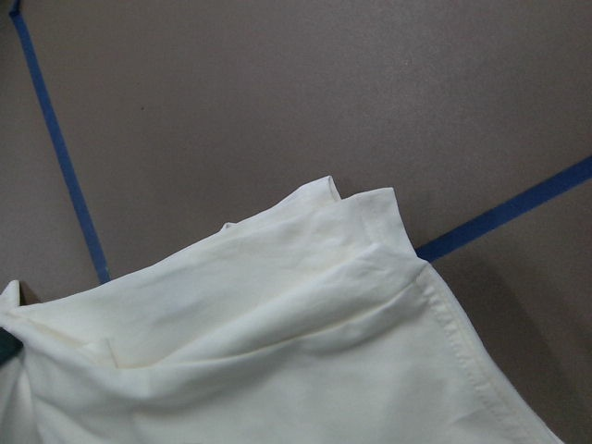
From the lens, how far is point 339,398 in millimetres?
227

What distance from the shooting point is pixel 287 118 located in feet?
0.888

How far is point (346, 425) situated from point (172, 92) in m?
0.241

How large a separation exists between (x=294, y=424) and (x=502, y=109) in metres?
0.205

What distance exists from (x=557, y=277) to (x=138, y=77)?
297 mm

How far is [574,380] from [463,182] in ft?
0.356

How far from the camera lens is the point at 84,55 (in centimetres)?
33.4

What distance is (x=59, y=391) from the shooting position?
10.70 inches

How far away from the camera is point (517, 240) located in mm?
218

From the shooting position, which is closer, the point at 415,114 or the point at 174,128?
the point at 415,114

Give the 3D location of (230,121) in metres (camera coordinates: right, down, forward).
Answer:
(-0.044, -0.066, 0.283)

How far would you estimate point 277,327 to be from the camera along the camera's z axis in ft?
0.772

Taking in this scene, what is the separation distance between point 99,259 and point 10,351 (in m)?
0.090

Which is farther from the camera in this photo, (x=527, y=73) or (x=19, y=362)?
(x=19, y=362)

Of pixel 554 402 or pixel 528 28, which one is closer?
pixel 554 402

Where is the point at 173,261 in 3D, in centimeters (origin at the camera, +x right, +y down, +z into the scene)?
(-7.8, 2.6, 26.9)

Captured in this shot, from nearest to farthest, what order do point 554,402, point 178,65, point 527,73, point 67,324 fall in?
point 554,402
point 527,73
point 67,324
point 178,65

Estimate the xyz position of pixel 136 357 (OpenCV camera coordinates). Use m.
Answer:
(-0.099, 0.085, 0.264)

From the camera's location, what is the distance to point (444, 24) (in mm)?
252

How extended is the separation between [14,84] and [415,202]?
13.27 inches

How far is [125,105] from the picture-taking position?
313mm

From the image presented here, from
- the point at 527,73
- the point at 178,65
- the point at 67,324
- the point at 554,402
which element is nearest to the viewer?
the point at 554,402

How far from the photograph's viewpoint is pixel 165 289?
266 mm
